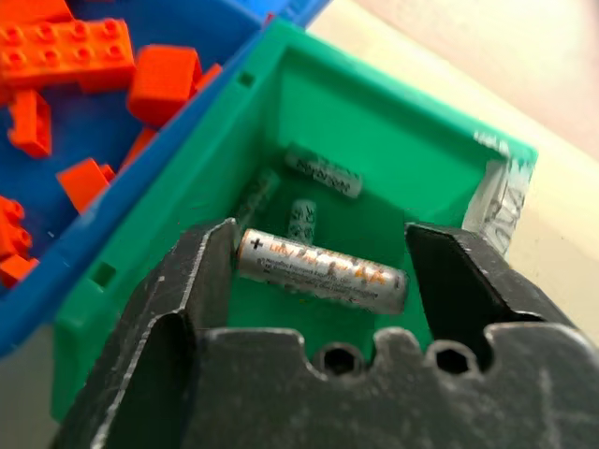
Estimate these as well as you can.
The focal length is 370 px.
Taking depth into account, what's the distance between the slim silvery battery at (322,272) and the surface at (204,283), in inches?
1.9 inches
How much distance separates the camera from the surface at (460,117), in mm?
149 millimetres
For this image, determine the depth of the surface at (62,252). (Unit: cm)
11.7 centimetres
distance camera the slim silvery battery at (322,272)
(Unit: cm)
11.1 centimetres
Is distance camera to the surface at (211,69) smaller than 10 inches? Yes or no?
yes
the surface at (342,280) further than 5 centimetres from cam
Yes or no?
yes
